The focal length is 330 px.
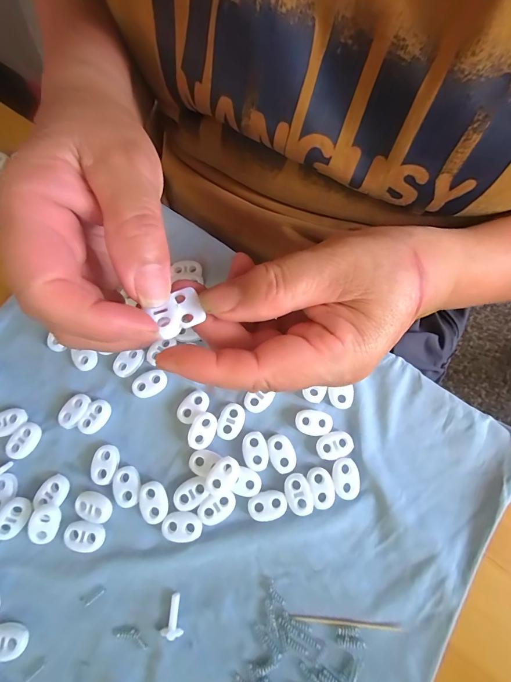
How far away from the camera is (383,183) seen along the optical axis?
18.4 centimetres

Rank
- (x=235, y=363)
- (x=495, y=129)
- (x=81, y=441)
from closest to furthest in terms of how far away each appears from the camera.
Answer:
(x=235, y=363) → (x=495, y=129) → (x=81, y=441)

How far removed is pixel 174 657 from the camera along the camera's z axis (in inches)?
6.68

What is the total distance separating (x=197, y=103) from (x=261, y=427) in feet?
0.64

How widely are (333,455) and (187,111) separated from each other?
23.8 cm

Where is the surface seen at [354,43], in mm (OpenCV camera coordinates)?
(45, -135, 149)

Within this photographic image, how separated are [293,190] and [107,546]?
0.792ft

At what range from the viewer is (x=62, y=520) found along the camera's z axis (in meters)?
0.19

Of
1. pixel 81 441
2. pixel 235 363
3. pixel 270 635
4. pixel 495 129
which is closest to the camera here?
pixel 235 363

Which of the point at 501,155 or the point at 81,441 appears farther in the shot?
the point at 81,441

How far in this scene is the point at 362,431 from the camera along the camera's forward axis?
0.20 meters

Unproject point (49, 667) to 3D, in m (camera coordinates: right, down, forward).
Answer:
(-0.107, 0.169, 0.170)

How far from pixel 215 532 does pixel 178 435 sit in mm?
58

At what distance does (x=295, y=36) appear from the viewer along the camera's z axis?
15.0cm

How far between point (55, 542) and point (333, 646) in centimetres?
16.1

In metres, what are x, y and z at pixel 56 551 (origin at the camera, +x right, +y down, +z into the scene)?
(-0.113, 0.119, 0.186)

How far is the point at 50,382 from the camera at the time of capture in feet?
0.71

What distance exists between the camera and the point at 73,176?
0.402 ft

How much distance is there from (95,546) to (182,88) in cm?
26.5

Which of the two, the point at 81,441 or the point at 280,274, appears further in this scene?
the point at 81,441

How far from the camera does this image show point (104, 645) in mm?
173

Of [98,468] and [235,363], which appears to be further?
[98,468]

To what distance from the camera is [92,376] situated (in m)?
0.22
